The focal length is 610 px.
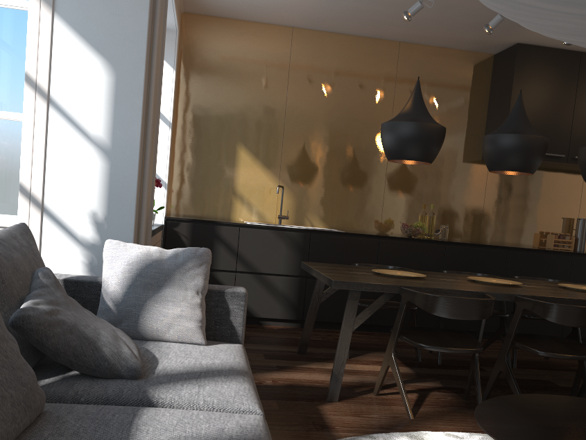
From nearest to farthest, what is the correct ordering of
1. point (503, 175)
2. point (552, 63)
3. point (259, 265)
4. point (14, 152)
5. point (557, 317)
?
point (557, 317) < point (259, 265) < point (552, 63) < point (503, 175) < point (14, 152)

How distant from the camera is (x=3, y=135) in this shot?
1995 centimetres

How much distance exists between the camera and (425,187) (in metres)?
6.29

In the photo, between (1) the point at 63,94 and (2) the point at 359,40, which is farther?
(2) the point at 359,40

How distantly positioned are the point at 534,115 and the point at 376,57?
1.61m

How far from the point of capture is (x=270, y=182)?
6.06 meters

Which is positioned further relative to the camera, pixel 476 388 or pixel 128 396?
pixel 476 388

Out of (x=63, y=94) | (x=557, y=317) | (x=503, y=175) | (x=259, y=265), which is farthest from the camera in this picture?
(x=503, y=175)

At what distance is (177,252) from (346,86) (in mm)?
3854

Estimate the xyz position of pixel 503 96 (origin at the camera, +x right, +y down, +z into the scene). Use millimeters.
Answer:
(2035, -1182, 6046)

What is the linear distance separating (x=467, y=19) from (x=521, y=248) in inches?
82.5

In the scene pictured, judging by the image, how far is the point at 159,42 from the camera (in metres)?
3.79

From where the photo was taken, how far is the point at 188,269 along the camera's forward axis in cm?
267

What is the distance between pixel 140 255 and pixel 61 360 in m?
0.82

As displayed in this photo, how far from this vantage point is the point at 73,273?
3071 mm

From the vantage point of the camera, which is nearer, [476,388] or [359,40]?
[476,388]

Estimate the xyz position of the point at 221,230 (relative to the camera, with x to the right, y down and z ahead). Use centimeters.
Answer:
(-62, 9, 530)

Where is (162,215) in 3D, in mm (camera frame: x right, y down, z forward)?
(-1158, -38, 5452)

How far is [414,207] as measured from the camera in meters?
6.28

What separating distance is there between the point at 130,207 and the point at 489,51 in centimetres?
453

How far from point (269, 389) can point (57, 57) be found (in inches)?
81.8

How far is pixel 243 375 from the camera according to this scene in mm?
2242

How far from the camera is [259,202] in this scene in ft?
19.9
